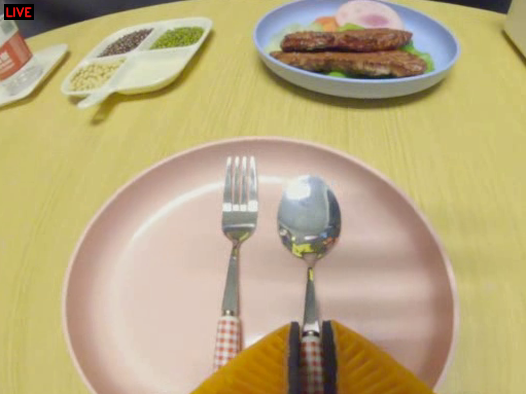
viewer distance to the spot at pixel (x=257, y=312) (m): 0.156
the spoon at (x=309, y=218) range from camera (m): 0.177
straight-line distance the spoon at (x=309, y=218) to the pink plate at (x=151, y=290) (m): 0.099
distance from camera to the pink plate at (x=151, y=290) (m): 0.169
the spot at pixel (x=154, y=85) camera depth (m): 0.273
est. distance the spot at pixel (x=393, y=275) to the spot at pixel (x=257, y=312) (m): 0.072
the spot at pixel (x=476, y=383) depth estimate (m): 0.115
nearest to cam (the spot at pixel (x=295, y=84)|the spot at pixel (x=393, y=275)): spot at pixel (x=393, y=275)
